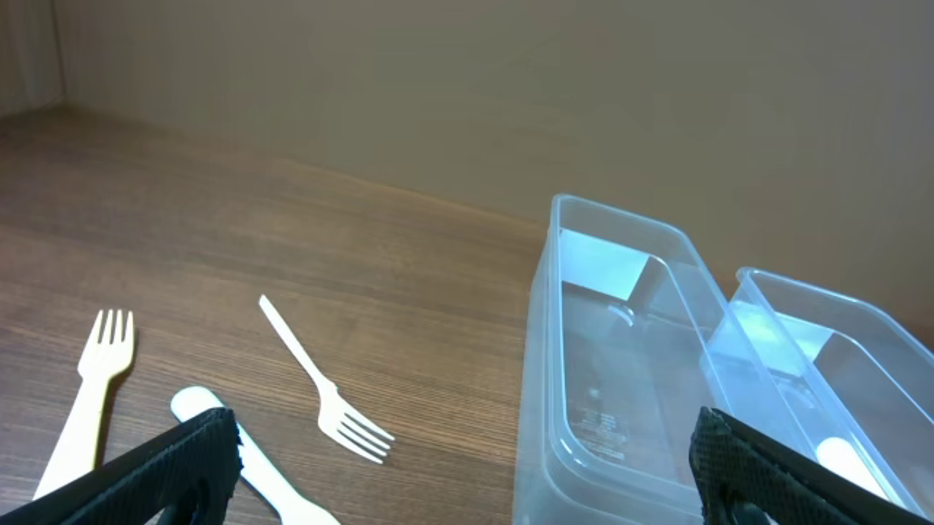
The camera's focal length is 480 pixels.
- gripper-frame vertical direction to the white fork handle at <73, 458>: down
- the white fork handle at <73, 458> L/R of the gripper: left
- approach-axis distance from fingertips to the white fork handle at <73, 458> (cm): 9
